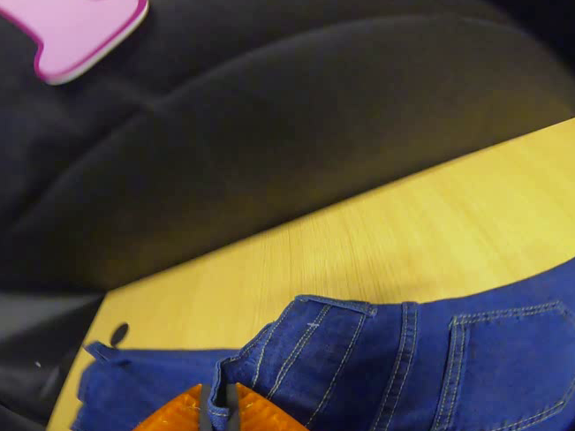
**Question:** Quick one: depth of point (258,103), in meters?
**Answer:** About 0.257 m.

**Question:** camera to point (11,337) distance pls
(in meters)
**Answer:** About 0.350 m.

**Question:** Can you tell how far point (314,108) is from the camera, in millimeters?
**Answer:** About 274 mm.

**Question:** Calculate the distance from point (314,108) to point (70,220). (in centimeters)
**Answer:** About 34.4 cm.

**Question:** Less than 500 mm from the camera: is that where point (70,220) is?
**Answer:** Yes.

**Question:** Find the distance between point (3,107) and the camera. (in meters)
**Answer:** About 0.155 m.

